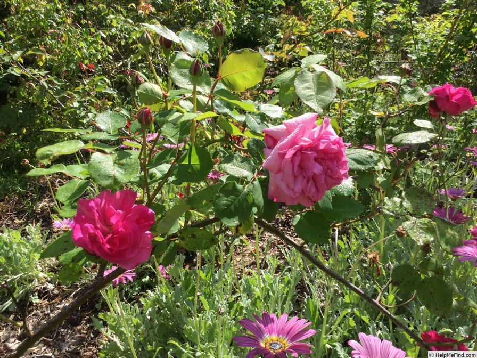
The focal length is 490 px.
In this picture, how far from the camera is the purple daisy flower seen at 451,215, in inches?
approximately 31.2 inches

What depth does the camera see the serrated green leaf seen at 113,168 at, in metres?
approximately 0.452 metres

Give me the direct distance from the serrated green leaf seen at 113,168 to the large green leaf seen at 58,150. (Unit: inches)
approximately 2.8 inches

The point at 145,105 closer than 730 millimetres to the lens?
yes

